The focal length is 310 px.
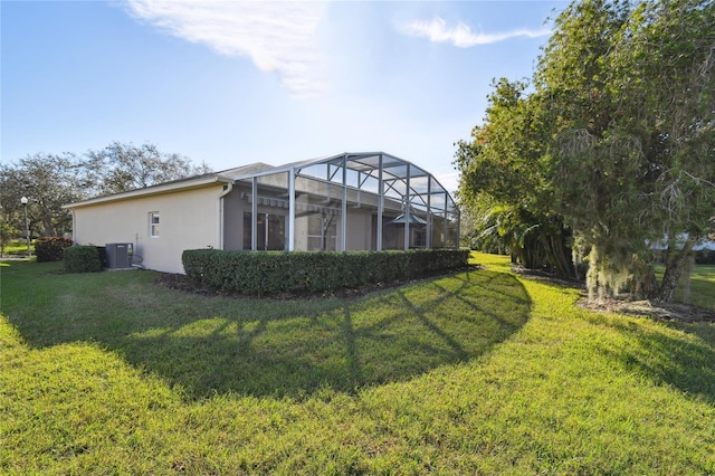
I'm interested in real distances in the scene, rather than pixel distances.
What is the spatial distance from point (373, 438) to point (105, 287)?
8130mm

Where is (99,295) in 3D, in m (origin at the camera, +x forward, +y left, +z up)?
(6.75, 5.55, -1.24)

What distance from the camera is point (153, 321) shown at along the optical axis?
5.02 m

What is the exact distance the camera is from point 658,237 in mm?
4812

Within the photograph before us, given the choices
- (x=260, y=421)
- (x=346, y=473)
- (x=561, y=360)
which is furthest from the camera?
(x=561, y=360)

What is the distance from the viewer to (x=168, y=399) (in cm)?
280

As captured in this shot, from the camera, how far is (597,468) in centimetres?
215

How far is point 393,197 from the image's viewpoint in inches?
476

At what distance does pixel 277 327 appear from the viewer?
4773 mm

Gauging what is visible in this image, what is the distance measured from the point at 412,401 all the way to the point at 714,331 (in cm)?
557

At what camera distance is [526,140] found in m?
6.75

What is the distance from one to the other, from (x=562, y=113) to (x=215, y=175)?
852 cm

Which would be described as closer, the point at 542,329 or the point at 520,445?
the point at 520,445

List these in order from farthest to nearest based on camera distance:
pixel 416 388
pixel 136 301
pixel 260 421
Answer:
pixel 136 301 → pixel 416 388 → pixel 260 421

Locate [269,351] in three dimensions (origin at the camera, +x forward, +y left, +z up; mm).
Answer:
(3904, 1093, -1414)

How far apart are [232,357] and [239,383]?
0.69 metres

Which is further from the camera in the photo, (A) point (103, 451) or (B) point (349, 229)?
(B) point (349, 229)

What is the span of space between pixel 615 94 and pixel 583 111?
734mm

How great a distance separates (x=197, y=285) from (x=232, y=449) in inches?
251

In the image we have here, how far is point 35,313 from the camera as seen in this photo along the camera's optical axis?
17.5 ft

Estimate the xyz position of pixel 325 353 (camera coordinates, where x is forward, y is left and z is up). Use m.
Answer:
(3.88, 0.39, -1.43)

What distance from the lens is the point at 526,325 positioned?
5.23 meters
